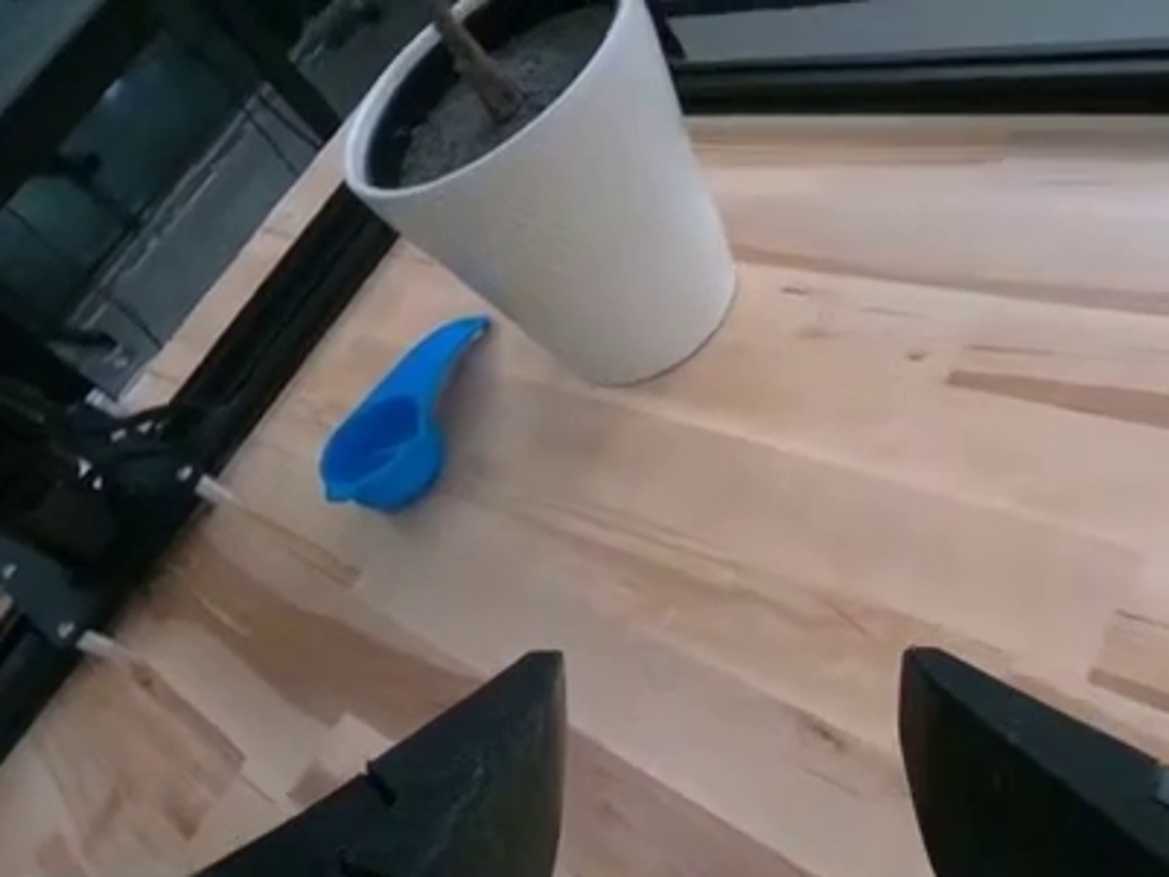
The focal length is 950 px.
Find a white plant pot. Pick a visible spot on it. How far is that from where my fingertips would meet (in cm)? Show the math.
Where the fingertips would meet: pixel (743, 689), depth ≈ 10.9 cm
White plant pot: pixel (552, 176), depth ≈ 33.0 cm
Forward = object depth − fingertip depth = 33.0 − 10.9 = 22.1 cm
Right of the fingertips ≈ -4.5 cm
Down from the fingertips ≈ -14.1 cm
Total distance = √(forward² + right² + down²) = √(22.1² + (-4.5)² + (-14.1)²) = 26.6 cm
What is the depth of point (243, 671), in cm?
46.8
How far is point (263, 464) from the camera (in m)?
0.56
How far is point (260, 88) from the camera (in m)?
3.63
